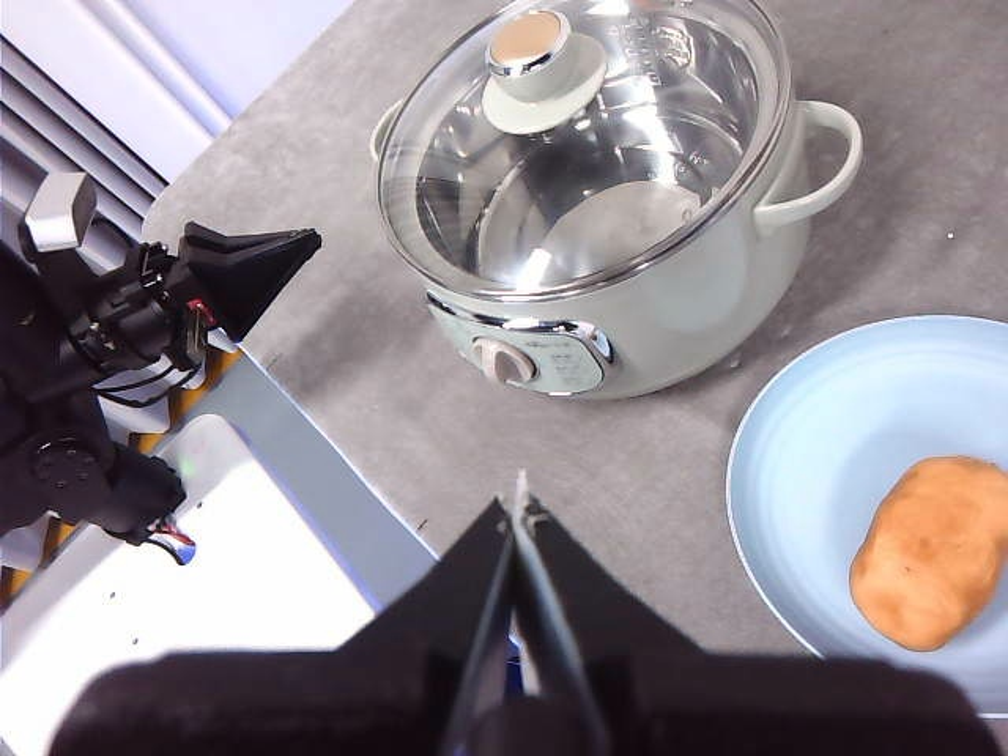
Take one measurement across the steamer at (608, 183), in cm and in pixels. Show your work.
Real size ≈ 24.2 cm
Endpoints: (438, 322), (783, 43)
Apparent size = √((783 - 438)² + (322 - 43)²) = 444 px
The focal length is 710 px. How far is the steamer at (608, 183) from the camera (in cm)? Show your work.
Depth = focal length · real size / apparent size = 710 · 24.2 / 444 = 38.7 cm
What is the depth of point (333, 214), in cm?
66.1
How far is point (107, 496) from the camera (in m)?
0.471
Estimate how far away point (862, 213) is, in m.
0.459
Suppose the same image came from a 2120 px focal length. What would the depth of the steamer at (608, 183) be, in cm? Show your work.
Depth = focal length · real size / apparent size = 2120 · 24.2 / 444 = 115.5 cm
